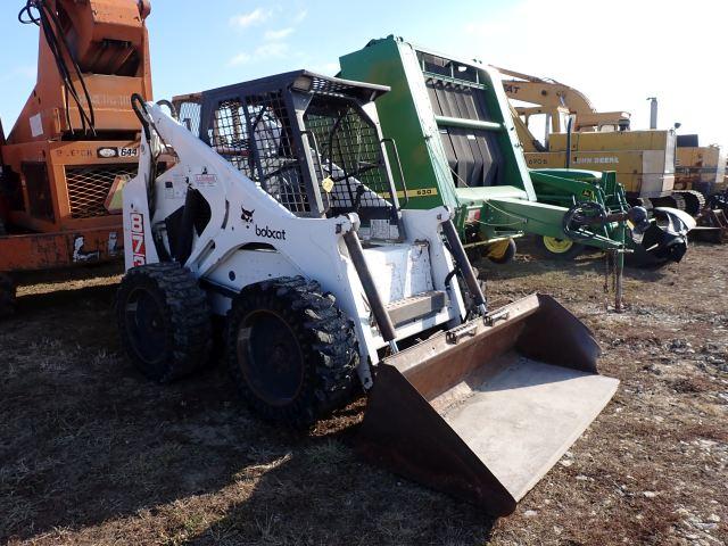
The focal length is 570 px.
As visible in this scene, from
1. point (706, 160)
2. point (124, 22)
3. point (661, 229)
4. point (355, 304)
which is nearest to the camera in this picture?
point (355, 304)

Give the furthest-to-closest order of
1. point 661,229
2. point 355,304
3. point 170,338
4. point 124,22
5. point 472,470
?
1. point 661,229
2. point 124,22
3. point 170,338
4. point 355,304
5. point 472,470

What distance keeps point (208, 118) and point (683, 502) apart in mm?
3783

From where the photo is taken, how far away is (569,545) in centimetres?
248

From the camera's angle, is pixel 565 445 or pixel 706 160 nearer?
pixel 565 445

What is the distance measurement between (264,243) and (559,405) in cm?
214

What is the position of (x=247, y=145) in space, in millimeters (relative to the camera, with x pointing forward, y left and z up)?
(4039, 824, 904)

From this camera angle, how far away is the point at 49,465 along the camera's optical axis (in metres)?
3.12

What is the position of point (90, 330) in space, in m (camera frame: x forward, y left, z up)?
(5.59, 2.68, -0.56)

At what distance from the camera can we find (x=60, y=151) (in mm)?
5793

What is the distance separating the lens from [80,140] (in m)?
6.07

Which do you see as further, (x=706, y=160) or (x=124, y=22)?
(x=706, y=160)

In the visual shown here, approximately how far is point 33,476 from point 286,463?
52.1 inches

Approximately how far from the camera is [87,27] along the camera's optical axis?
5.85m

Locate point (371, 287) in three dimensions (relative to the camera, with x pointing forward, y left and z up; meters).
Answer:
(3.30, -0.04, -0.08)

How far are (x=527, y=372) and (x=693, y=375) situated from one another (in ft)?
4.71

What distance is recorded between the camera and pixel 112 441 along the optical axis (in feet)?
11.1

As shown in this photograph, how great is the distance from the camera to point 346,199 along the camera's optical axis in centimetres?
475

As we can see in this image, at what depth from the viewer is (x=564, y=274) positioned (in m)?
8.19

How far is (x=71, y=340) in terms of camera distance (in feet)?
17.3

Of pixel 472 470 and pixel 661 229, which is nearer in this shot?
pixel 472 470

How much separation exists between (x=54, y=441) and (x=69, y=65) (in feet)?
14.1

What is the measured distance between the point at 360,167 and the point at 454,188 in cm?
198
